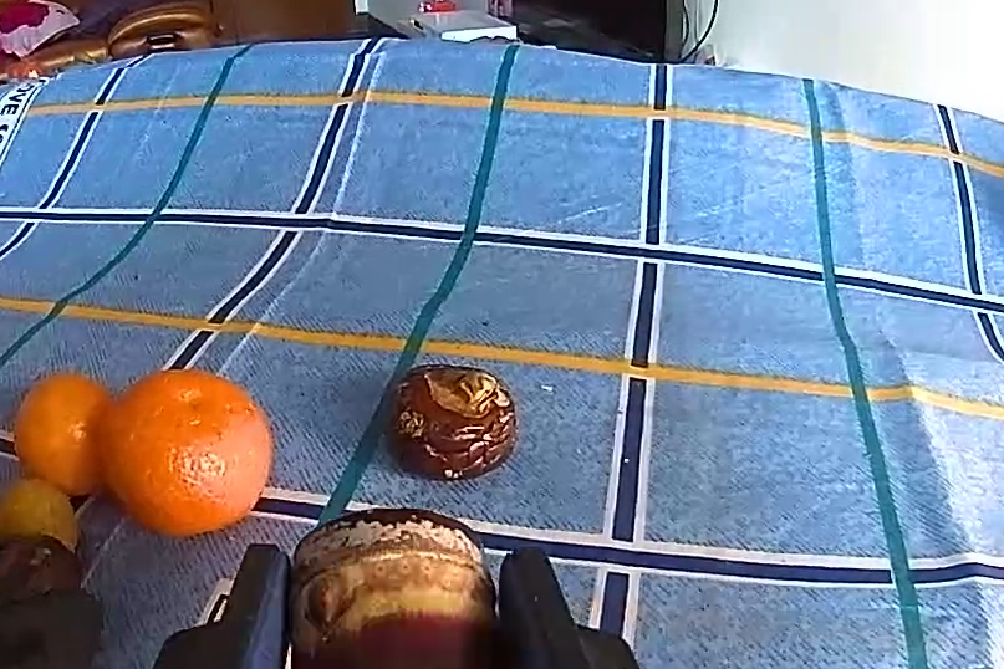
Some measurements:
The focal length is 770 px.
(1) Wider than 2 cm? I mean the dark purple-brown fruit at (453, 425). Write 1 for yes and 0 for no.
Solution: 1
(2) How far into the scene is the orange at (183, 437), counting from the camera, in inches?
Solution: 7.4 in
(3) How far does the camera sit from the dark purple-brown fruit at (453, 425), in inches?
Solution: 8.1 in
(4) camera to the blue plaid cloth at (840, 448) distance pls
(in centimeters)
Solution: 20.4 cm
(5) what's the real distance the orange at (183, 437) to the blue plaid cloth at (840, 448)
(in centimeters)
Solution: 19.0 cm
